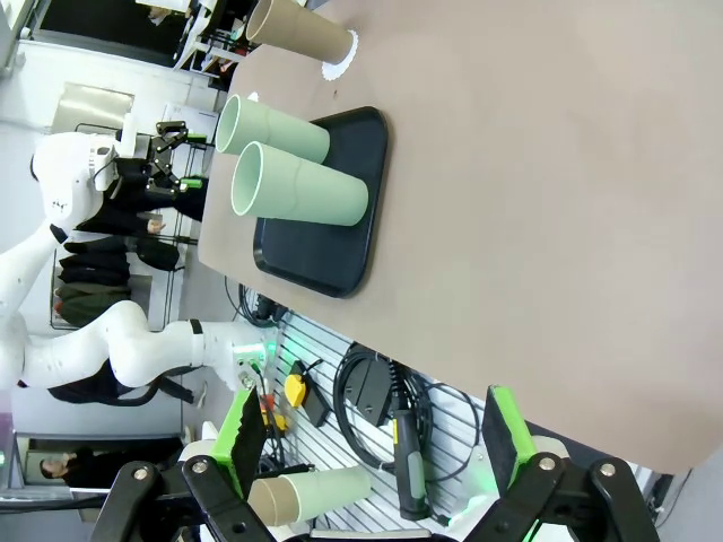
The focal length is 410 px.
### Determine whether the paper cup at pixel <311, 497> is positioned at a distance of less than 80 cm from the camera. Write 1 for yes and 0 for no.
1

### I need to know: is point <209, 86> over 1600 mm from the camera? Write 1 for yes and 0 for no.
1

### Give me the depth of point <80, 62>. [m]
about 3.056 m

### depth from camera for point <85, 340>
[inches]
about 31.2 in

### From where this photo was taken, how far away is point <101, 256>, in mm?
about 3441 mm

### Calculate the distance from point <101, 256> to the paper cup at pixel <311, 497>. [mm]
about 3808 mm

